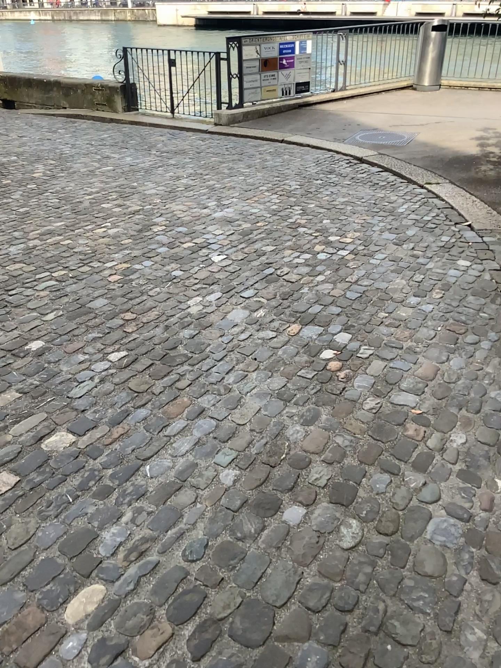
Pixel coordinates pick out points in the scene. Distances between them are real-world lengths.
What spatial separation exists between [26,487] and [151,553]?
0.55 meters

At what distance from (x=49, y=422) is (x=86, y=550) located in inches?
27.9

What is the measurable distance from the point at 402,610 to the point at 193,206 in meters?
3.95

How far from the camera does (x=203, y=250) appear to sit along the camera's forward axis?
3.98 metres

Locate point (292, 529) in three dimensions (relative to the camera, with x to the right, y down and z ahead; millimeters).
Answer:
(139, 658, 1796)

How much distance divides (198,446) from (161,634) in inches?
29.8

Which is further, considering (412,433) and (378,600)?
(412,433)

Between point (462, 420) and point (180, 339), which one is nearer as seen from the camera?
point (462, 420)

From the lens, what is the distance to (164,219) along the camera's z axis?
4605 millimetres

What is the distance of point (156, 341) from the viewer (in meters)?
2.86

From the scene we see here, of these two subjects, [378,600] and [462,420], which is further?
[462,420]

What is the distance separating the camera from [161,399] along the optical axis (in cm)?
242

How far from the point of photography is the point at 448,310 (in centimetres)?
317

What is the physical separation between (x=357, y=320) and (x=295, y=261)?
910mm

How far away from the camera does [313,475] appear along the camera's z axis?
2.02 m

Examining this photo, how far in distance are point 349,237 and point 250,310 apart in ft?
4.68

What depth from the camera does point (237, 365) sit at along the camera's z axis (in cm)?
266

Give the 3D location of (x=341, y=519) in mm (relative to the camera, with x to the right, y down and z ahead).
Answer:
(307, 639, 1839)

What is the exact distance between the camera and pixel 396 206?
4.97 meters

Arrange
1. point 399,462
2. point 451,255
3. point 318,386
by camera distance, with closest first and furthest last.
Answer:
point 399,462, point 318,386, point 451,255

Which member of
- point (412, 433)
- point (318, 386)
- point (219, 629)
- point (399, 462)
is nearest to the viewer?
point (219, 629)

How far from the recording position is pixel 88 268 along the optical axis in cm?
372

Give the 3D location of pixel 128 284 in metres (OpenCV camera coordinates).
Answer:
(-0.77, -0.27, 3.49)
